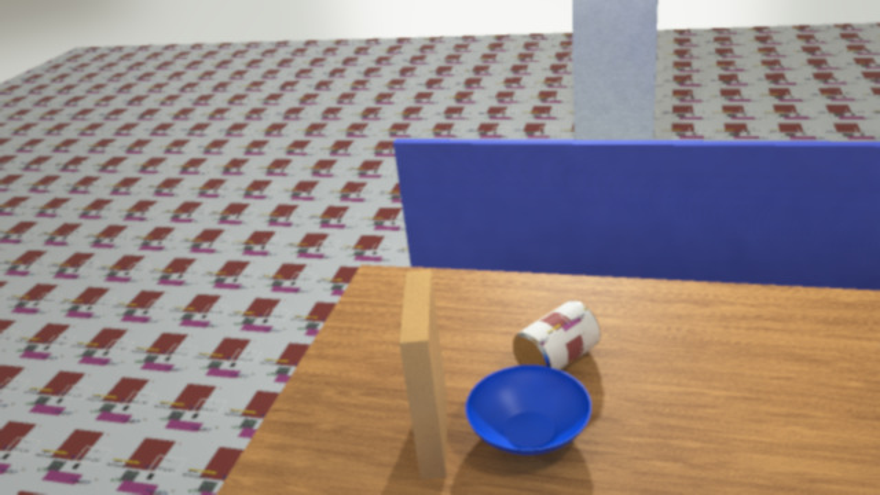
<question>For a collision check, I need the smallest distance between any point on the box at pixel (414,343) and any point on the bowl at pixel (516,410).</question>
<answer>around 0.028 meters</answer>
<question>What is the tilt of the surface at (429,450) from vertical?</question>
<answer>around 0 degrees</answer>
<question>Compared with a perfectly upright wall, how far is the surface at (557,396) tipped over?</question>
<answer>around 53 degrees</answer>
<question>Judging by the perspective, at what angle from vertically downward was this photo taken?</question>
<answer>around 60 degrees</answer>
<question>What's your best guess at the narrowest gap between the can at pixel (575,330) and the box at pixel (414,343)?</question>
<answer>around 0.110 meters</answer>
